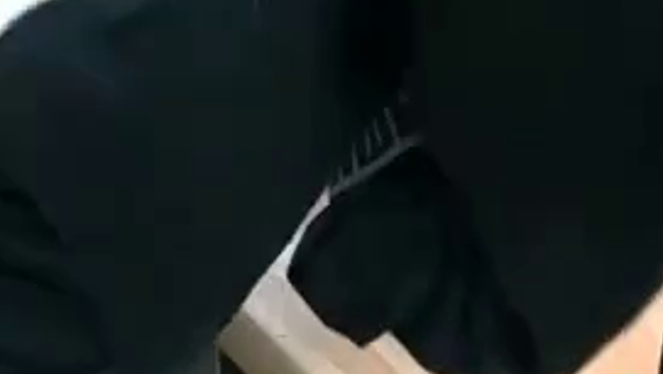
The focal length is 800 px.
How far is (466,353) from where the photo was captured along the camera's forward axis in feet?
1.022

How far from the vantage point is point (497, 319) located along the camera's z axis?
30.9cm

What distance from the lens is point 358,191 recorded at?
313 mm

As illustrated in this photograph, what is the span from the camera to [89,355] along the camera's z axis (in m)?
0.293

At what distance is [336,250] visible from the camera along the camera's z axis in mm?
315
